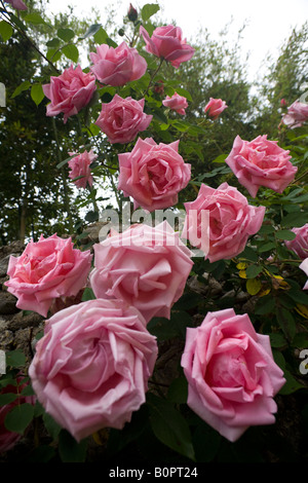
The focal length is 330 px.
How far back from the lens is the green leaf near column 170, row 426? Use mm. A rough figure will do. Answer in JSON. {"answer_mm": 242}
